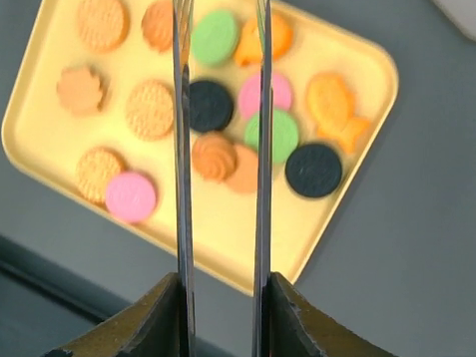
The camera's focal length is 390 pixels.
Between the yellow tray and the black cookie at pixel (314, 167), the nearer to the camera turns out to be the black cookie.
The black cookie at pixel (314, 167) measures 4 centimetres across.
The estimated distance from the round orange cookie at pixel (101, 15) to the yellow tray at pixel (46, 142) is 13 centimetres.
